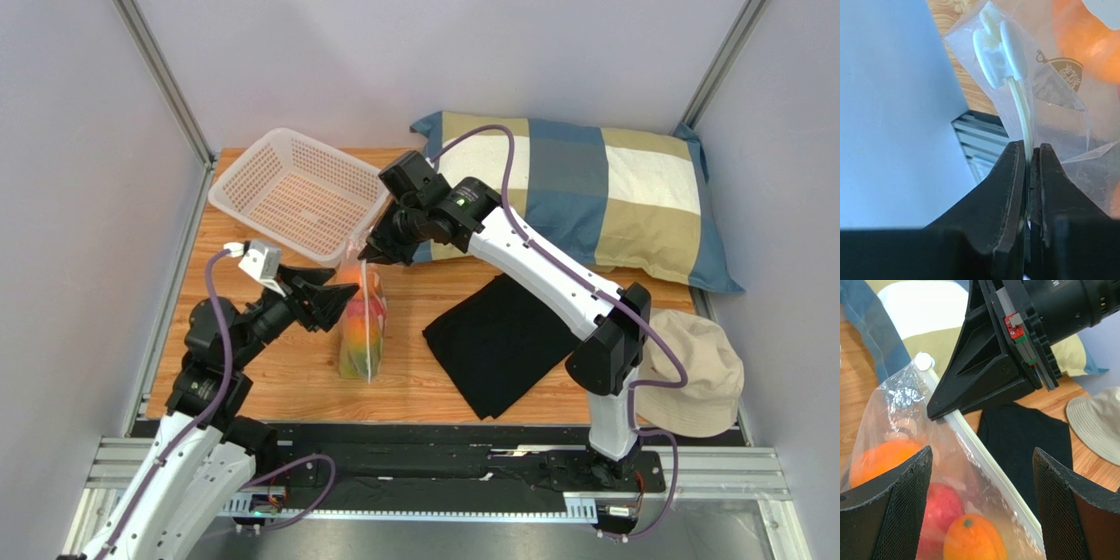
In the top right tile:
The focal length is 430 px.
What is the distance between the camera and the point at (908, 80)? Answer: 67.6 centimeters
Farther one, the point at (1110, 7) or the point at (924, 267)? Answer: the point at (1110, 7)
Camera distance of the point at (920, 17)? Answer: 66.1 centimeters
